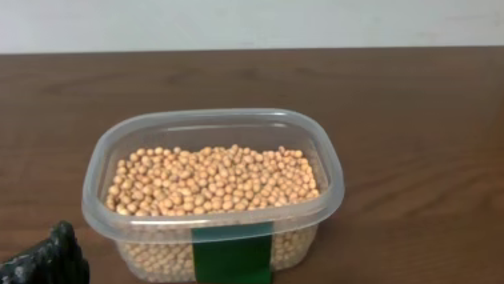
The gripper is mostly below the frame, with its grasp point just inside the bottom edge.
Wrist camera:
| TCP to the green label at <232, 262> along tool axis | 12.9 centimeters |
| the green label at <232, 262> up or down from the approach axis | down |
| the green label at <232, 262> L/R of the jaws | left |
